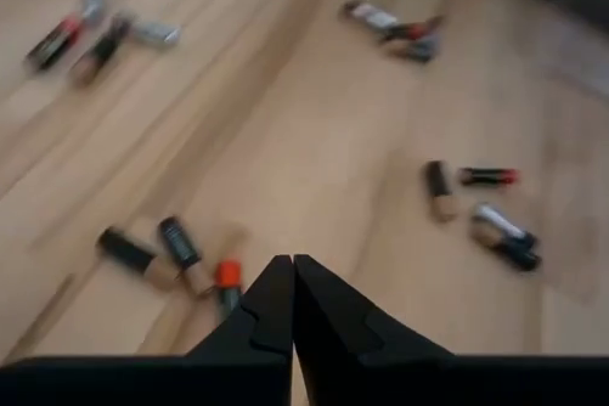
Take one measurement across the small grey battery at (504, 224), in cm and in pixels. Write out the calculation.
Actual size ≈ 5.0 cm
Edges: (474, 207), (536, 242)
Size in the image = √((536 − 474)² + (242 − 207)²) = 71 px
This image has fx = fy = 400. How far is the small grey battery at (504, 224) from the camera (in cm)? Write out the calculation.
Depth = focal length × actual size / size in the image = 400 × 5.0 / 71 = 28.2 cm
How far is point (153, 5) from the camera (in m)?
0.331
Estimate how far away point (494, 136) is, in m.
0.355
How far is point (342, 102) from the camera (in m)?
0.328
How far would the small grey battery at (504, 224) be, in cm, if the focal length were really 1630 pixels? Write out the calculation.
Depth = focal length × actual size / size in the image = 1630 × 5.0 / 71 = 114.8 cm
